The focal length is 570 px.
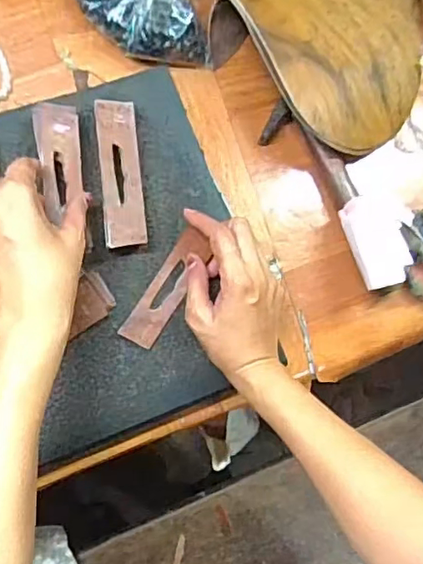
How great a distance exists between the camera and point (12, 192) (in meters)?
0.399

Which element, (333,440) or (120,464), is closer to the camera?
(333,440)

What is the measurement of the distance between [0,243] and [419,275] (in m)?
0.386

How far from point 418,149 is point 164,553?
0.608 meters

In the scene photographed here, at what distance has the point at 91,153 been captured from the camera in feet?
1.657

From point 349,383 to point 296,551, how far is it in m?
0.570

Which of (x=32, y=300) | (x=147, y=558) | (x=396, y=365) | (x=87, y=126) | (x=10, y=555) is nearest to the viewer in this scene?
(x=10, y=555)

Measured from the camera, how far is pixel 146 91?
531mm

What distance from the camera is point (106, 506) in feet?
4.099

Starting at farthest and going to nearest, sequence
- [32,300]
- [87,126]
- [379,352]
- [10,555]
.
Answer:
1. [379,352]
2. [87,126]
3. [32,300]
4. [10,555]

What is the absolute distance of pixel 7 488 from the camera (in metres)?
0.347

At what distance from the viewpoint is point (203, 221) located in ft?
1.592

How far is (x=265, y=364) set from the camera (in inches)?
17.86

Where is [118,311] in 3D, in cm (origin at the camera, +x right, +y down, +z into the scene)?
(-8.1, 2.7, 50.1)

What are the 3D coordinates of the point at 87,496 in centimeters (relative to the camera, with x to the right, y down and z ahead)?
(-27.9, 48.2, 124.7)

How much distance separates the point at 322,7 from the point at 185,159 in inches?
7.65

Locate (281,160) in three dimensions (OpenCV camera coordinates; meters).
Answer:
(0.069, -0.115, 0.564)

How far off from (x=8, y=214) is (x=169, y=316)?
0.167 metres

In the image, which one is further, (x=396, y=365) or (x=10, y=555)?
(x=396, y=365)

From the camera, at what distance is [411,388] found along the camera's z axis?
4.012 feet

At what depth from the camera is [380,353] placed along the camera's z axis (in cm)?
55.7

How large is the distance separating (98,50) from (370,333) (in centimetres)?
36.7

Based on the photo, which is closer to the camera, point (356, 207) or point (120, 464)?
point (356, 207)
